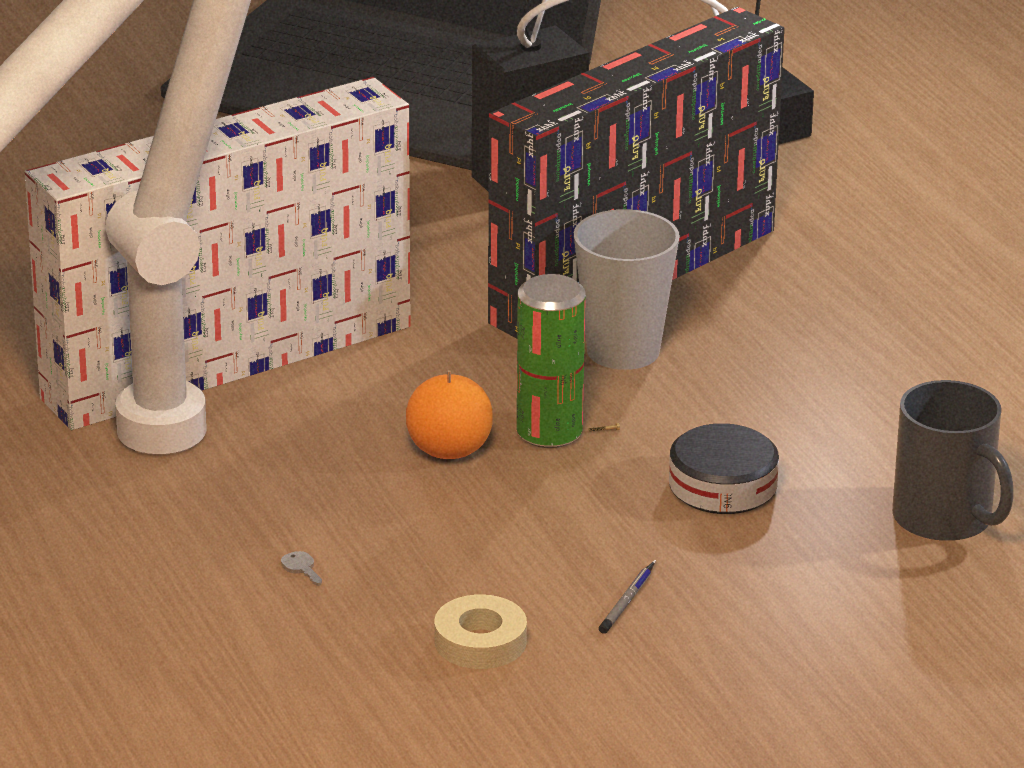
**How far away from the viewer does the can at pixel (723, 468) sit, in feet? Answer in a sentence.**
That's 9.4 feet.

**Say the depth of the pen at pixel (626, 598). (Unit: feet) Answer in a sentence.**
It's 9.1 feet away.

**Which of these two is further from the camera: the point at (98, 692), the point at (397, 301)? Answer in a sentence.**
The point at (397, 301) sits farther back.

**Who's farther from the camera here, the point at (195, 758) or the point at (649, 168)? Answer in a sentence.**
It's the point at (649, 168).

